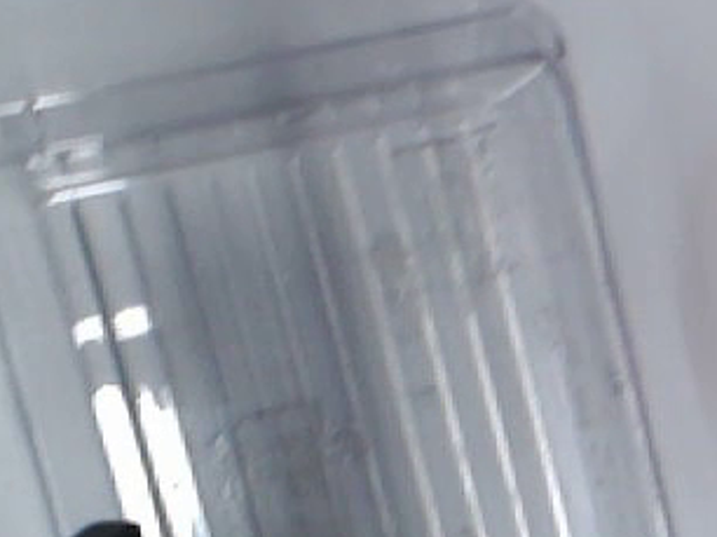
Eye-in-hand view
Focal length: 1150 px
Q: i need the depth for the surface at x=296, y=219
Report lengths in cm.
A: 29.4 cm
Q: What's the camera depth reading for the surface at x=83, y=270 (cm)?
A: 29.0 cm
Q: What is the depth value of the surface at x=15, y=83 (cm)?
A: 28.7 cm
Q: What's the camera depth reading for the surface at x=668, y=230 (cm)?
A: 30.4 cm
Q: The surface at x=111, y=329 to the surface at x=605, y=41, how far (cm)?
A: 14.7 cm
